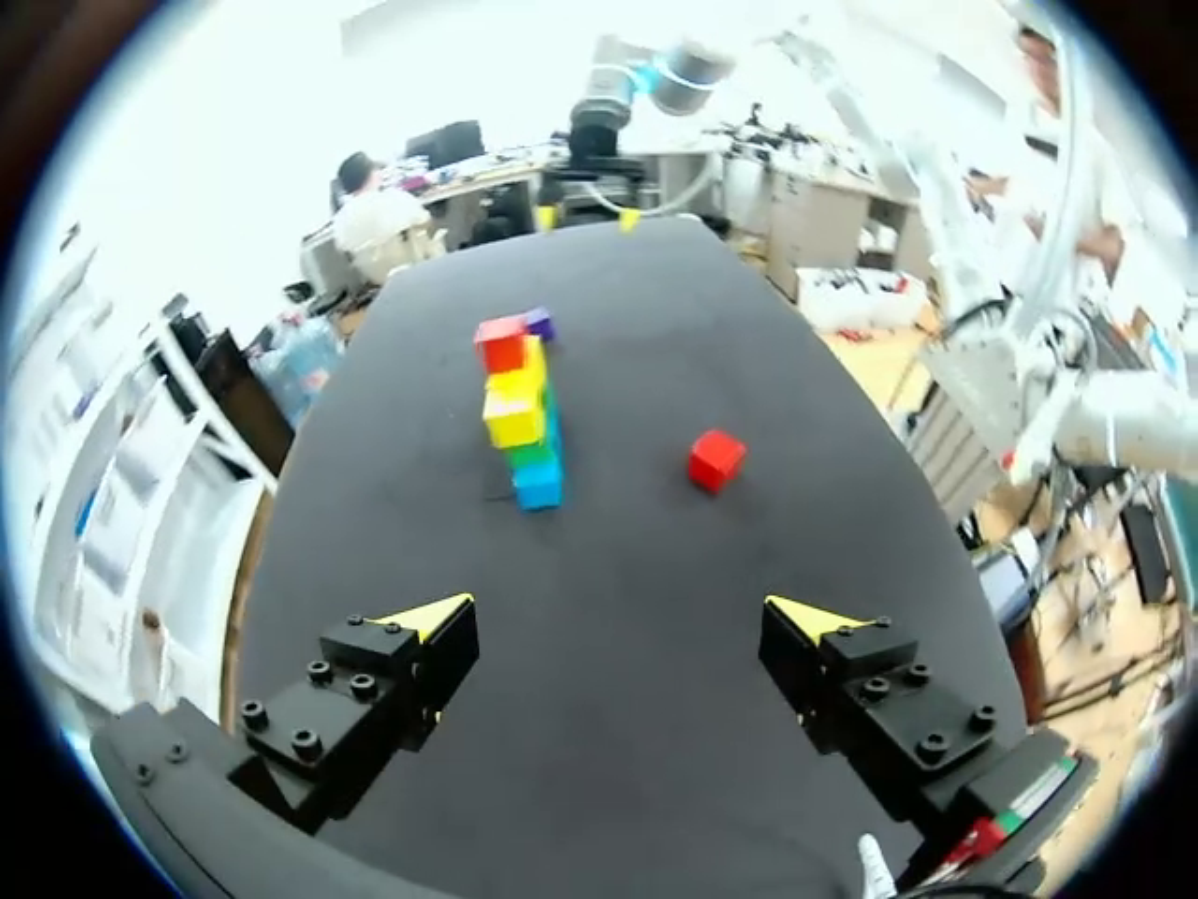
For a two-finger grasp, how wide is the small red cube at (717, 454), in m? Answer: About 0.039 m.
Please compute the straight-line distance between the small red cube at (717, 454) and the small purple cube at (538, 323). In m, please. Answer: My estimate is 0.270 m.
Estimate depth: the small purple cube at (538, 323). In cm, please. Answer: The small purple cube at (538, 323) sits about 43.8 cm away.
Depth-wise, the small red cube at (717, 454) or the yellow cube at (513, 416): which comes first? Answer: The yellow cube, it seems.
